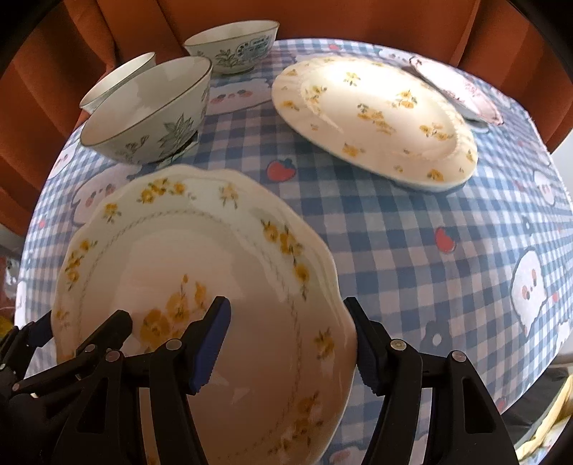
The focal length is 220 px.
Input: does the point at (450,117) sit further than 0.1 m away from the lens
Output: yes
